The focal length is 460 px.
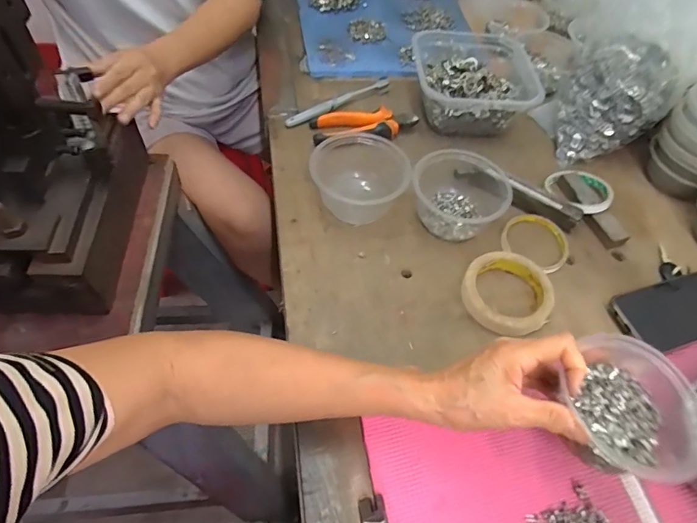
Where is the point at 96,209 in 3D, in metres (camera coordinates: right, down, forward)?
(-0.254, -0.053, 0.491)

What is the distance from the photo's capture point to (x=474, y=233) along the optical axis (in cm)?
56.1

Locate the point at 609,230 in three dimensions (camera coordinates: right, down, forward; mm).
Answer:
(332, -40, 566)

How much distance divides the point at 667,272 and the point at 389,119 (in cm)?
41.1

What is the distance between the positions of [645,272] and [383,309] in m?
0.336

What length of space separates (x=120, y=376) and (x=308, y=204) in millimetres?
305

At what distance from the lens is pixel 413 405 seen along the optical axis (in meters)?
0.353

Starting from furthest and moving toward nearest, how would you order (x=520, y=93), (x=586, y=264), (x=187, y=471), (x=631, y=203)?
(x=187, y=471) → (x=520, y=93) → (x=631, y=203) → (x=586, y=264)

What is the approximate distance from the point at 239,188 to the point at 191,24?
10.14 inches

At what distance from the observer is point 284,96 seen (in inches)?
27.55

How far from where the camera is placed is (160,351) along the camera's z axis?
352 millimetres

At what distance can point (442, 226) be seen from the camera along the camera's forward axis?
1.846 ft

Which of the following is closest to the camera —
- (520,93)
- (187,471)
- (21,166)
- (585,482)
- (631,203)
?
(585,482)

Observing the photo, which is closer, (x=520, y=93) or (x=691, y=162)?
(x=691, y=162)

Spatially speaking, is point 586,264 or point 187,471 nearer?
point 586,264

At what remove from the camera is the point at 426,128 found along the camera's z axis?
2.211 ft

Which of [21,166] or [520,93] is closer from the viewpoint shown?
[21,166]

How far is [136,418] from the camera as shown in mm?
329

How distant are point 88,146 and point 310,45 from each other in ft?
1.324

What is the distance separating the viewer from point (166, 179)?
0.635m

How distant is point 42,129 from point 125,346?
0.240 metres

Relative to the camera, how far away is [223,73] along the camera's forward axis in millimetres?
842

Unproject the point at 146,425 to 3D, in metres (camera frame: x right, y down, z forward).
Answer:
(-0.145, 0.119, 0.347)
